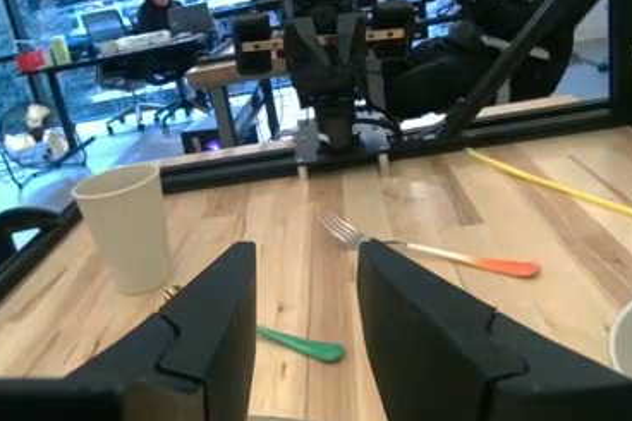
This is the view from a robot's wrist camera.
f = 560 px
If a detector's box for the silver metal fork at 514,268 landed squarely on the slim green-handled utensil at 327,351, is the box displaced to the left or right of where it belongs?
Answer: Left.
In standard pixel coordinates, does the silver metal fork at 514,268 have a smaller x-coordinate than the slim green-handled utensil at 327,351?
Answer: No.
A graduated filter darkens the photo progressively toward its top edge. Which of the slim green-handled utensil at 327,351 or the silver metal fork at 514,268 gets darkened more?
Answer: The silver metal fork.
